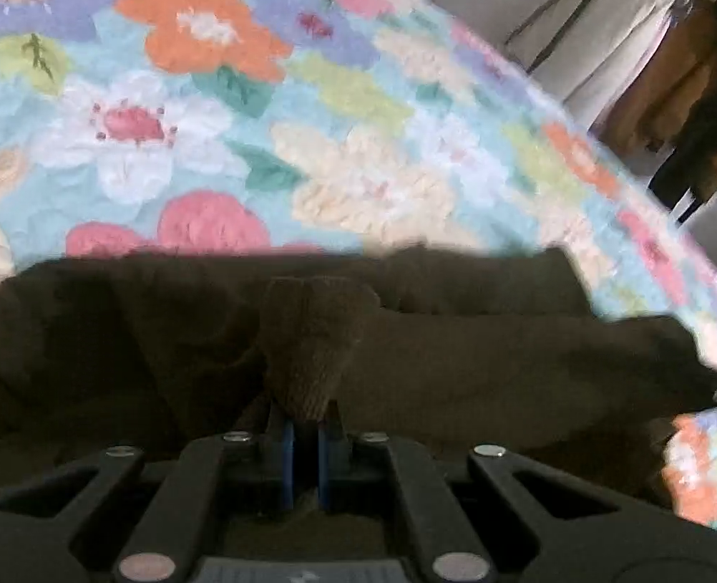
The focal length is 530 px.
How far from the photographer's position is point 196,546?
0.062 m

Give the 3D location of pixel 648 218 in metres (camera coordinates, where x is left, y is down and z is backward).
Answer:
(-0.467, -0.115, -0.760)

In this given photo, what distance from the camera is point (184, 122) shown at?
1.064ft

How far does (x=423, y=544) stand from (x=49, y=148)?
287 mm

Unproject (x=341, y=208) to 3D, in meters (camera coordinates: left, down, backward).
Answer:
(0.011, -0.055, -0.351)

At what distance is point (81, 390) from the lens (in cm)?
14.9

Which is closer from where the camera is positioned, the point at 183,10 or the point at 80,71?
the point at 80,71

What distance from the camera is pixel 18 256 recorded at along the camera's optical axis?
8.30 inches

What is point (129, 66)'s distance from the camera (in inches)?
13.13

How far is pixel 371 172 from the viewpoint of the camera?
39.9 cm

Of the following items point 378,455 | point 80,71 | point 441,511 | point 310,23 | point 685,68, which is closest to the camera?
point 441,511

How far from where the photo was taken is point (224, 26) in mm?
434

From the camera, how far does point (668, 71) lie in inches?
38.42

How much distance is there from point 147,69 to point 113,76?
3.0 centimetres

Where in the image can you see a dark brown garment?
(437, 362)

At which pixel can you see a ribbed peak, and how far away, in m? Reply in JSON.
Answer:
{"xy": [315, 339], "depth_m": 0.157}

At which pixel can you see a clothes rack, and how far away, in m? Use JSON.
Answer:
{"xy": [708, 59], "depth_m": 0.925}

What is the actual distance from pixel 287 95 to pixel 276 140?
71 mm

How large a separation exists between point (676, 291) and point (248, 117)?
1.943ft

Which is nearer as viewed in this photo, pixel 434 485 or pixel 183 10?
pixel 434 485
